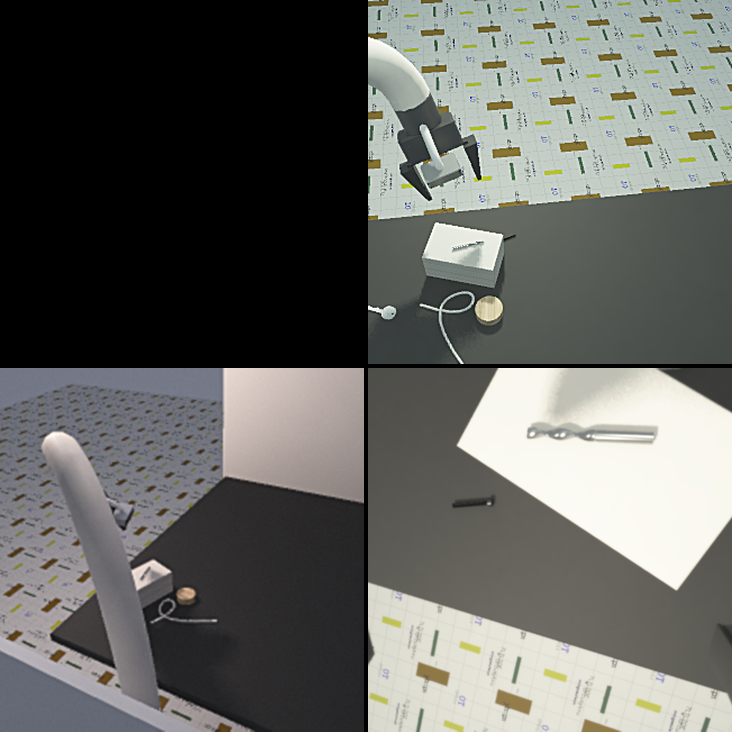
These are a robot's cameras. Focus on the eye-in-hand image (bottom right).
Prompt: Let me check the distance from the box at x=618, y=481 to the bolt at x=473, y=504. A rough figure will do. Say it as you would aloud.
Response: one hundred twenty-eight millimetres

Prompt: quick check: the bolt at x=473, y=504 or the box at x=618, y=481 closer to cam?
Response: the box

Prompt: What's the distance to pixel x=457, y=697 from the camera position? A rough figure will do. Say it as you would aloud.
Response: one thousand two hundred six millimetres

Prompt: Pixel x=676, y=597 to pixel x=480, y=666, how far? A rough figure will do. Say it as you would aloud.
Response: one thousand forty millimetres

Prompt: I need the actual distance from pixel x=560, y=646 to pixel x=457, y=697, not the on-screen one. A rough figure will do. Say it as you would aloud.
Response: four hundred twelve millimetres

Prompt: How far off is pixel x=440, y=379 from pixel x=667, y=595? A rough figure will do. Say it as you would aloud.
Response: two hundred thirty-two millimetres

